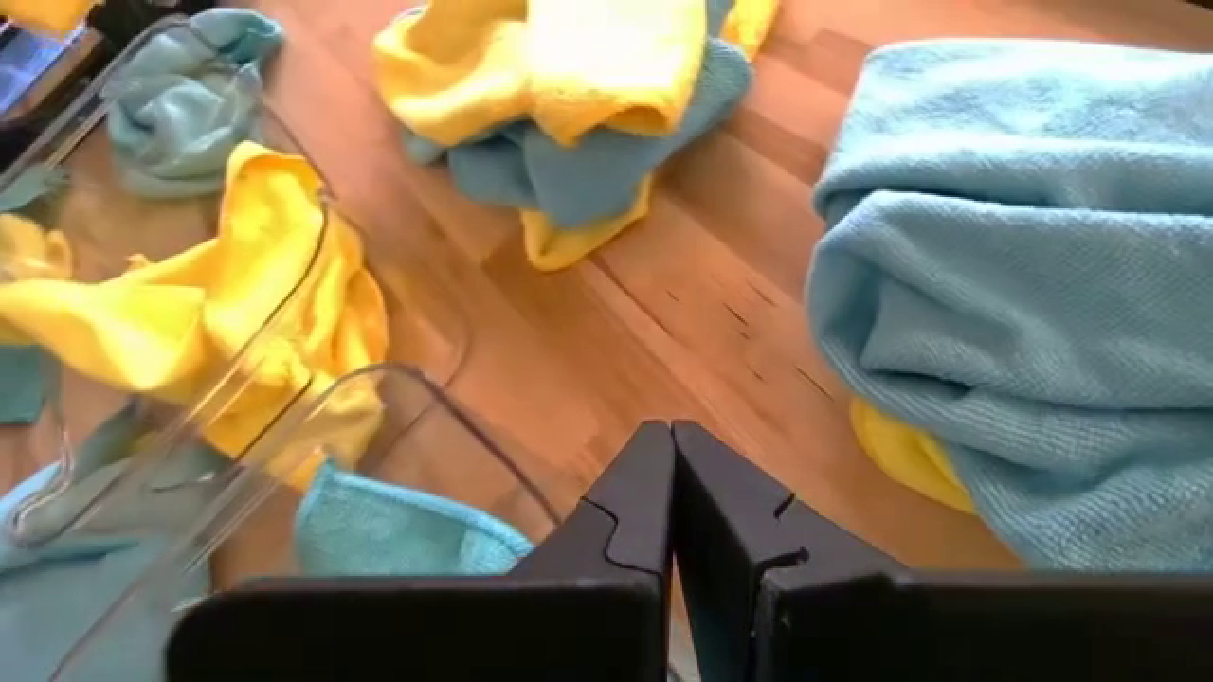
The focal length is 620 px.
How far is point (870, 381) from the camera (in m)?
0.204
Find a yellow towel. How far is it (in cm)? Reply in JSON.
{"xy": [148, 330], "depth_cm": 29.7}
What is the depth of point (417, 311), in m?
0.332
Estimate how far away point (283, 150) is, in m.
0.435
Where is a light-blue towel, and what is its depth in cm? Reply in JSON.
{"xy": [516, 169], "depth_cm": 29.6}
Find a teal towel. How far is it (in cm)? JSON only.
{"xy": [376, 529], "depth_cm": 19.4}
